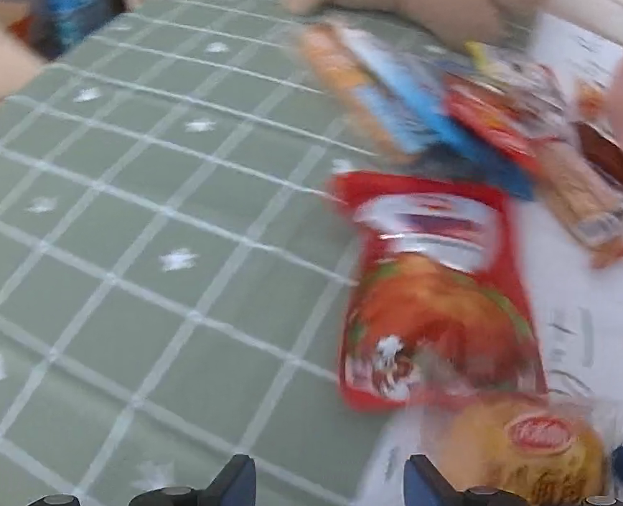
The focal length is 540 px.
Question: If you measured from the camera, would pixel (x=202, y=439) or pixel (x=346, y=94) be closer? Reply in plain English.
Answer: It's pixel (x=202, y=439).

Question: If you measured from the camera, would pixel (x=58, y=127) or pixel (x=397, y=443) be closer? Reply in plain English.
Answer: It's pixel (x=397, y=443).

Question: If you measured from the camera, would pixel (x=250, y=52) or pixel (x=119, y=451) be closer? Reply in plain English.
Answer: It's pixel (x=119, y=451).

